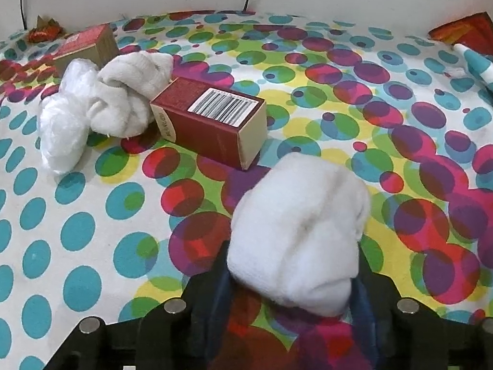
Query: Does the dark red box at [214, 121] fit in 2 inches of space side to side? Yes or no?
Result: yes
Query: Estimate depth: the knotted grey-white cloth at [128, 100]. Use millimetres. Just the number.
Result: 152
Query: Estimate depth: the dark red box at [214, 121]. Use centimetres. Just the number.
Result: 13.9
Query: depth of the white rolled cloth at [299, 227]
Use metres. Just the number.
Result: 0.088
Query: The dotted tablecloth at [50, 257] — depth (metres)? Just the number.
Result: 0.118
